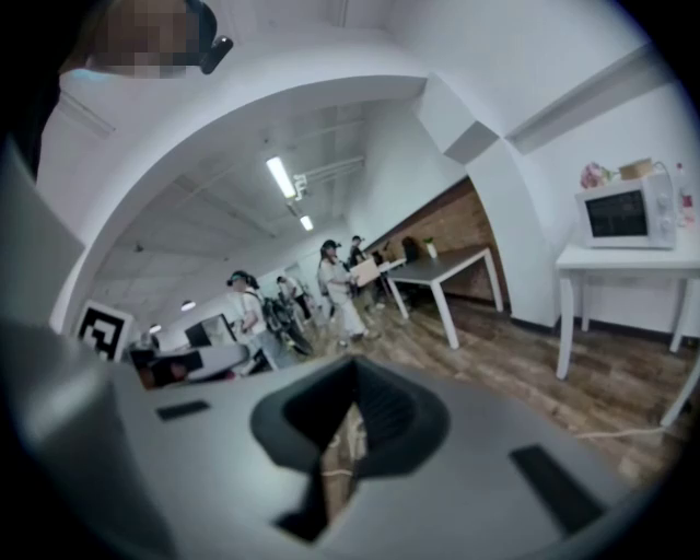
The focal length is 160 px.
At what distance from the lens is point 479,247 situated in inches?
56.14

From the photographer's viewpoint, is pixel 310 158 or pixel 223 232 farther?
pixel 223 232

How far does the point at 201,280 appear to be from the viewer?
185.37 inches

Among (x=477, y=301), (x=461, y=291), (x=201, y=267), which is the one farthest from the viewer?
(x=201, y=267)

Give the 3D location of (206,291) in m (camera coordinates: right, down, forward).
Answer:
(-5.363, 0.544, 4.774)

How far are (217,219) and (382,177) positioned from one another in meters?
3.930

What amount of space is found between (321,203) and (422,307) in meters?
4.244

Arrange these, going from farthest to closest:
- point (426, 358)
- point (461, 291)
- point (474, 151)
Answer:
point (461, 291) → point (426, 358) → point (474, 151)

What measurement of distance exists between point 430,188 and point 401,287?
1.606 meters

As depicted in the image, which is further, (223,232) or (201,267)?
(201,267)

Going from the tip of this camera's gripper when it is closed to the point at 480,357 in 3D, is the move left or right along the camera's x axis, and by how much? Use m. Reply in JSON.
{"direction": "right", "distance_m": 1.039}

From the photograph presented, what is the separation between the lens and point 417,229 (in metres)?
2.492

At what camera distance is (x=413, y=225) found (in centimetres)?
253.7

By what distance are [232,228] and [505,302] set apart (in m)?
6.074

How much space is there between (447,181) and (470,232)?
59.5 cm

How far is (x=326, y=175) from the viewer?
2716 mm

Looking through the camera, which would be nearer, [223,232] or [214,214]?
[214,214]

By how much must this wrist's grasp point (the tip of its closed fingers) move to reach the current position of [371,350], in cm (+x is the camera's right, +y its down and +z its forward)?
(23.2, 90.7, 190.9)

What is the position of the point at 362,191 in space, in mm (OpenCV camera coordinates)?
(198, -1940, 3519)

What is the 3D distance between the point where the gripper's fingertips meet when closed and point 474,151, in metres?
1.509

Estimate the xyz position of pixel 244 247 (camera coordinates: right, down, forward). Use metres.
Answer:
(-4.540, -1.196, 6.036)

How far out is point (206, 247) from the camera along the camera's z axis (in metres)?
4.217

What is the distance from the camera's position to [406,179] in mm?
1940

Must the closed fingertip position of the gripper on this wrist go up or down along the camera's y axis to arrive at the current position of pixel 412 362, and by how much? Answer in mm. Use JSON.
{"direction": "down", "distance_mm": 787}

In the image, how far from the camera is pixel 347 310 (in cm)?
245.8

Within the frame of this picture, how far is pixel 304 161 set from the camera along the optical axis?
275.2 cm

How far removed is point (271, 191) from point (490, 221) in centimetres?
409.8
